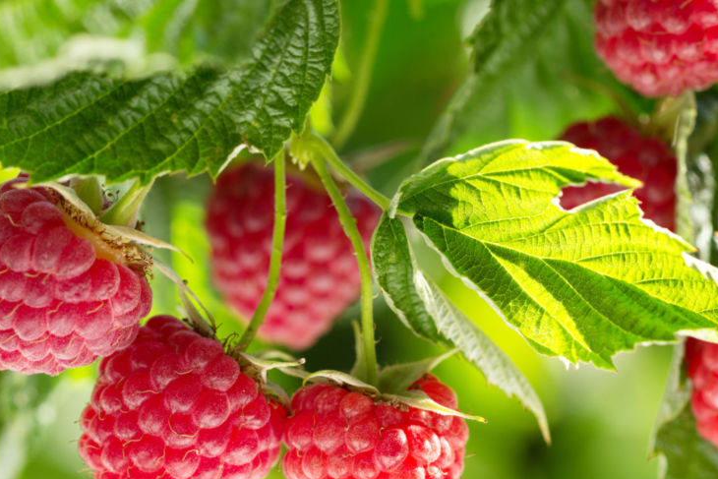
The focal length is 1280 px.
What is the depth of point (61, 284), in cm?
12.5
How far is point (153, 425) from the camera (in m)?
0.13
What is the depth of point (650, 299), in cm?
12.3
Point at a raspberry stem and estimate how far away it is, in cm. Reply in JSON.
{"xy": [361, 266], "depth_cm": 13.5}
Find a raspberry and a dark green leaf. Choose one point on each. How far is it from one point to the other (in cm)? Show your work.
Raspberry: at (177, 426), depth: about 13.3 cm
Dark green leaf: at (442, 317), depth: about 13.1 cm
Offset across the image: about 3.0 cm
Depth offset = 13.3 - 13.1 = 0.2 cm
Straight-line distance = sqrt(offset across the image^2 + depth offset^2) = sqrt(3.0^2 + 0.2^2) = 3.0 cm
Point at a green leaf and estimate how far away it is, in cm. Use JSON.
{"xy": [587, 262], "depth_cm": 12.7}
